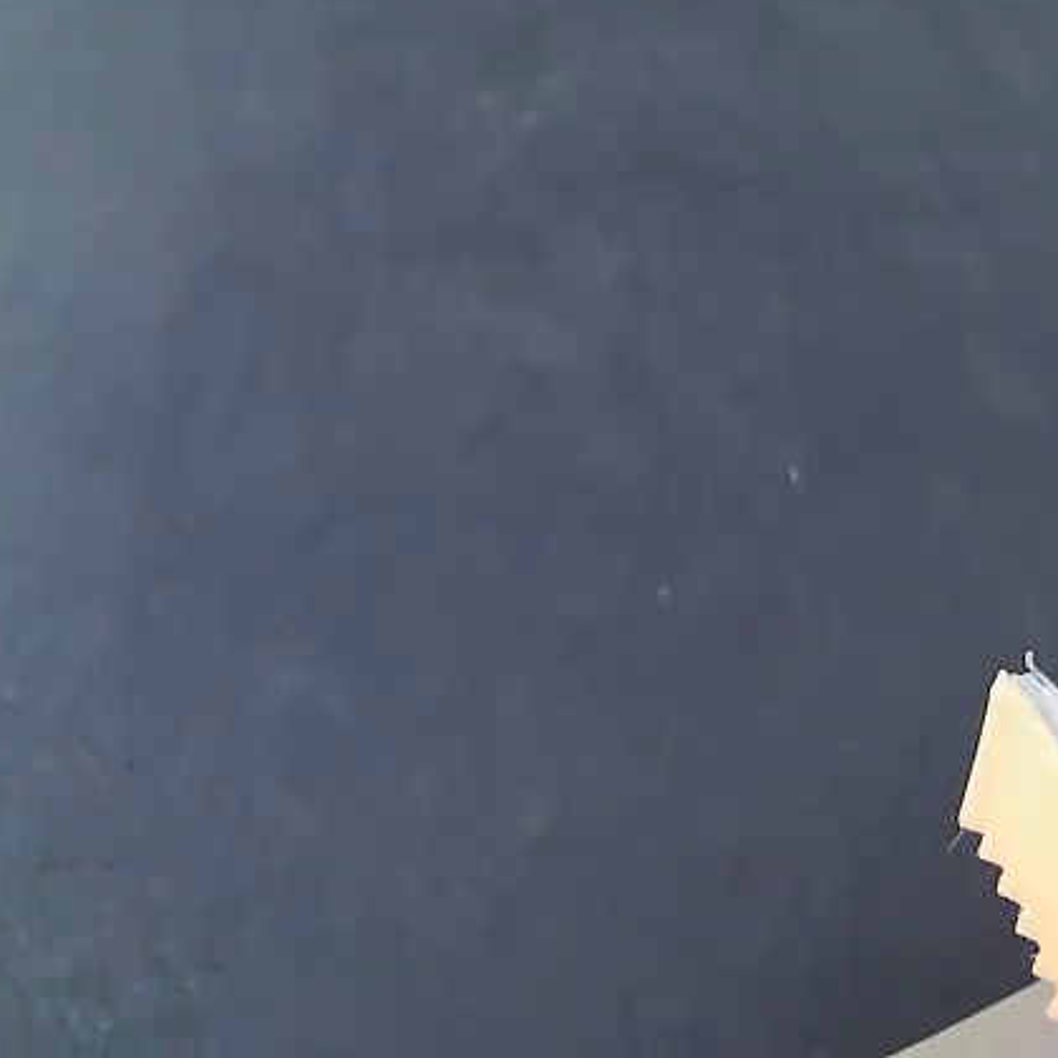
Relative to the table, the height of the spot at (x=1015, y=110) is 0.0 cm.
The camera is 35.9 cm above the table.
